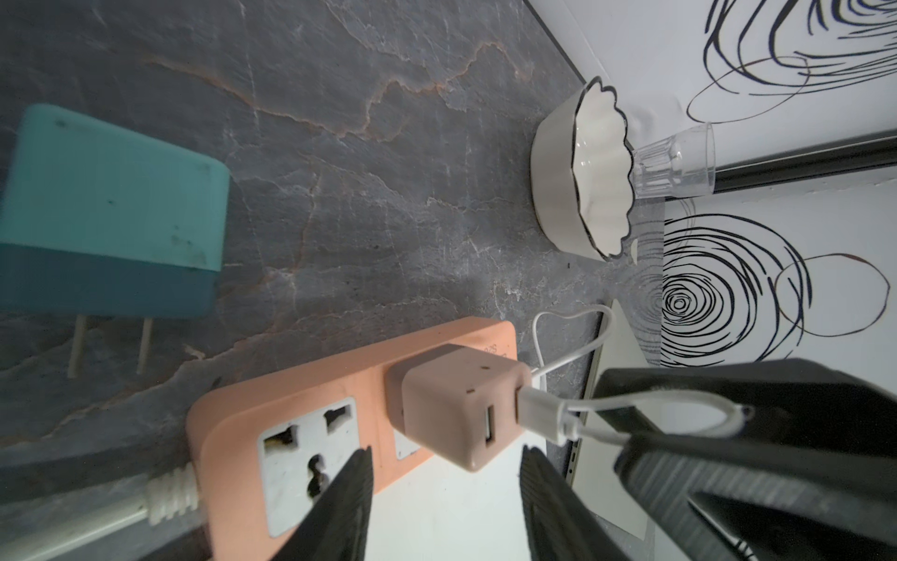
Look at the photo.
Tool tip up/down in camera frame to the pink charger cube at pixel (461, 403) ... up
sensor-to-peach power strip at pixel (225, 427) distance ... 9 cm
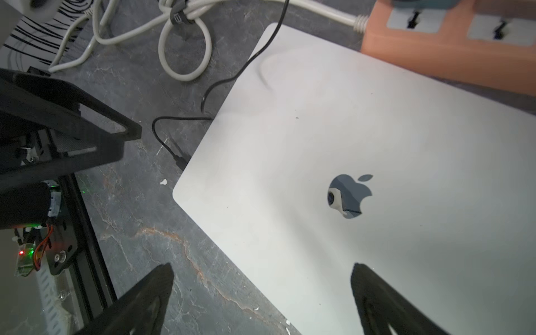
Tool tip up/down in camera frame to the white laptop ... up
sensor-to-white laptop distance ... 17 cm
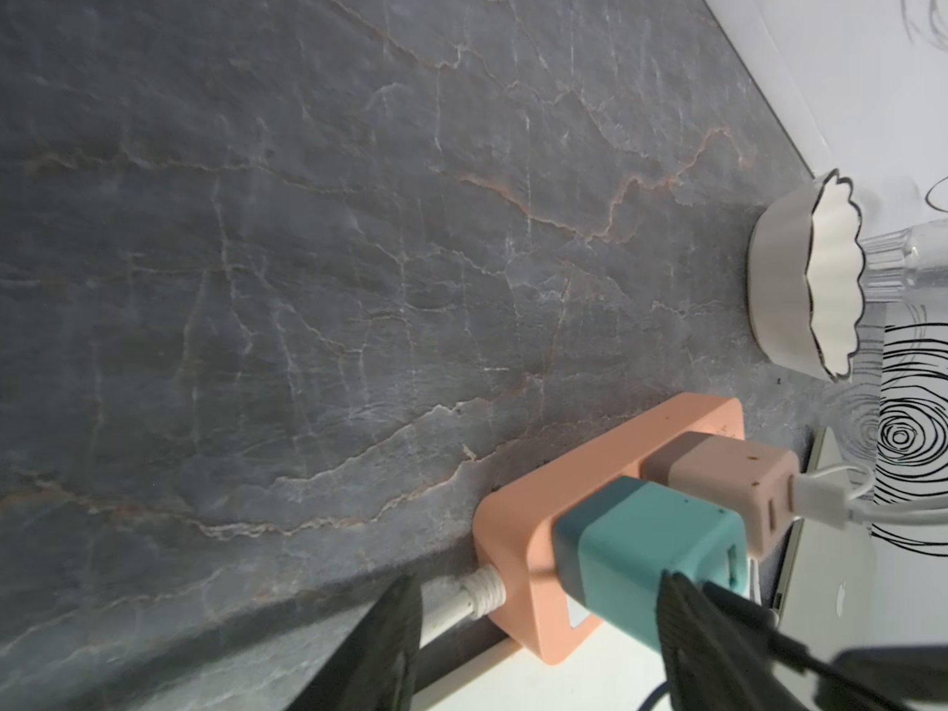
sensor-to-peach power strip at pixel (513, 547) distance ... 13 cm
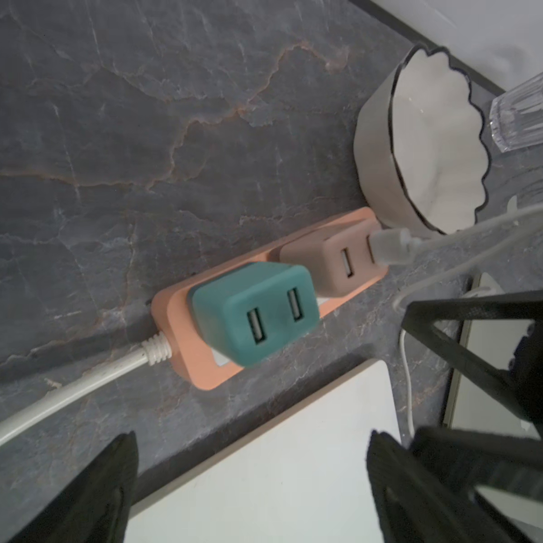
sensor-to-orange power strip at pixel (191, 372) distance ... 14 cm
